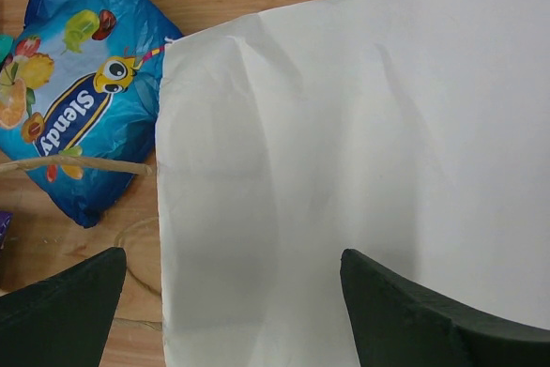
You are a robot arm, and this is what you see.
<question>State whether the blue snack packet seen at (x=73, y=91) appears to the right or left of the fingertips in the image.</question>
<answer>left</answer>
<question>gripper goes 10 inches forward, fingertips past the blue snack packet?</question>
<answer>yep</answer>
